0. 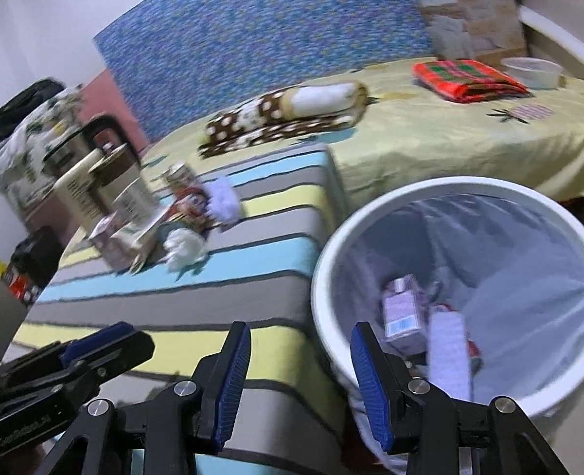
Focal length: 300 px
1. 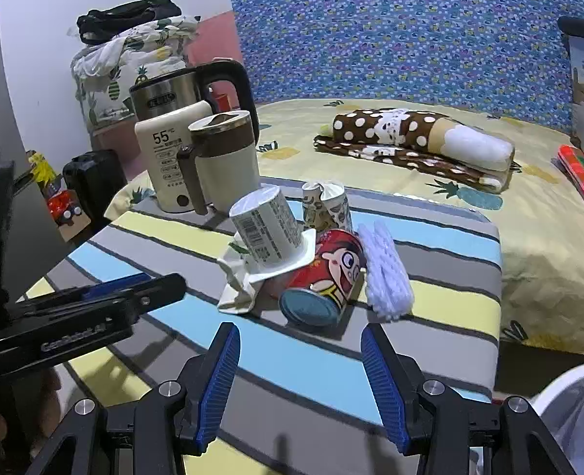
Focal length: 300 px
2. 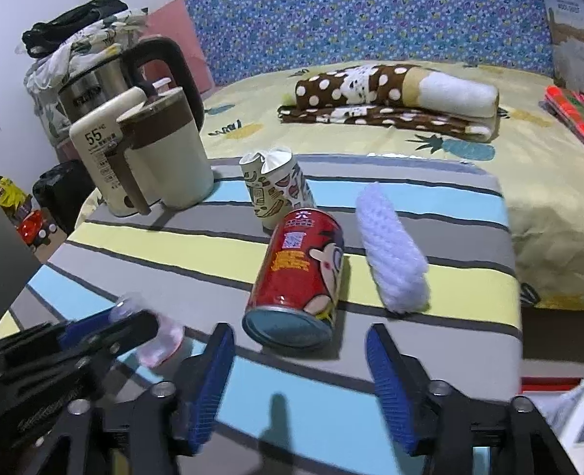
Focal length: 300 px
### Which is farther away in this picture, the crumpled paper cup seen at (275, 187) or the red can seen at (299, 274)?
crumpled paper cup

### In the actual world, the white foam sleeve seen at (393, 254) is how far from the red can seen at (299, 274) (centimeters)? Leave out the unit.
6.0

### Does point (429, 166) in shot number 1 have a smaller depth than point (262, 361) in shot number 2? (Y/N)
N

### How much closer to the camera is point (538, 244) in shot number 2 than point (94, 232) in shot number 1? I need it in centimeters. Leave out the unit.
74.2

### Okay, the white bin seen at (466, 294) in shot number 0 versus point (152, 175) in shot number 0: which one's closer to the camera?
white bin seen at (466, 294) in shot number 0

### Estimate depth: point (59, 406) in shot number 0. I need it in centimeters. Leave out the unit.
8.1

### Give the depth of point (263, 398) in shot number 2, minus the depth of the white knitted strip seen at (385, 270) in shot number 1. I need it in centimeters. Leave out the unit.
-9.2

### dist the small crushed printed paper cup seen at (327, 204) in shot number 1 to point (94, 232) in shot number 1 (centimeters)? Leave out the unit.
118.2

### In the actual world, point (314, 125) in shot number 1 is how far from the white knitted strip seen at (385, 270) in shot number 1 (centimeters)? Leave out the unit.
88.2

